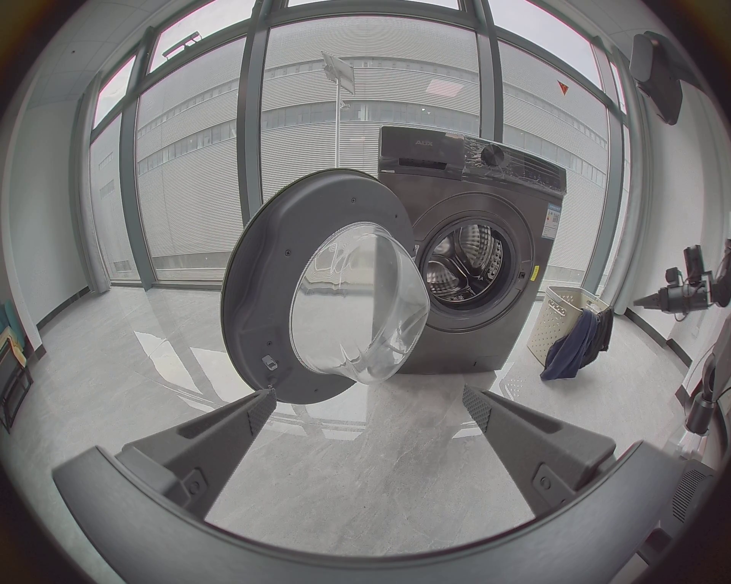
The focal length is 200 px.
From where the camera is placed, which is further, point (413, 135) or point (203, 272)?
point (203, 272)

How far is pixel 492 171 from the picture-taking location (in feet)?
1.307

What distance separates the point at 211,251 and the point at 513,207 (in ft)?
5.951

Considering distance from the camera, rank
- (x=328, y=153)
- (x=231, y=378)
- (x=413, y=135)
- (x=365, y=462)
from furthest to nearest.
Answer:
(x=328, y=153)
(x=231, y=378)
(x=365, y=462)
(x=413, y=135)

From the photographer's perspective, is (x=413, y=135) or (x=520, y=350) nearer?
(x=413, y=135)

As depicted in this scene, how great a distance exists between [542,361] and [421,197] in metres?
0.967

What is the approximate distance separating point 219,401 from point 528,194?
3.961ft

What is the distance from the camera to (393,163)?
1.388 feet

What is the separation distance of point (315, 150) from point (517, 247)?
114.4cm

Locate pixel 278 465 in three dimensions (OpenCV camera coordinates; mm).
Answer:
(-246, 495, 419)

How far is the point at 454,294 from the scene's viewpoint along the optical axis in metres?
0.623

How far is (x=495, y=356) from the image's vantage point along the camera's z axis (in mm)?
686

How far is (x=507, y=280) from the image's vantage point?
0.544 meters

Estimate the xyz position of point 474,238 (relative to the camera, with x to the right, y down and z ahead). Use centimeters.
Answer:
(31.7, -15.3, 52.2)

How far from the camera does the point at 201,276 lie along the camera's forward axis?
1.391 m

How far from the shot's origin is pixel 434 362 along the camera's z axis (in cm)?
70.5

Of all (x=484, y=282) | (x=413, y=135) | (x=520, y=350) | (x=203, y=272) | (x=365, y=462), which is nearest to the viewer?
(x=413, y=135)

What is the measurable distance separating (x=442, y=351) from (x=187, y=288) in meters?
1.943

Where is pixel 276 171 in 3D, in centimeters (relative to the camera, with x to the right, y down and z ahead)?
(-55.0, -74.9, 105.9)

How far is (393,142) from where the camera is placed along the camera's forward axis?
397 millimetres

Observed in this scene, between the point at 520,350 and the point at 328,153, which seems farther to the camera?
the point at 328,153

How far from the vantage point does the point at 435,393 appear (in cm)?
67.0

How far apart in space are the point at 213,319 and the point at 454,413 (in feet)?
4.361
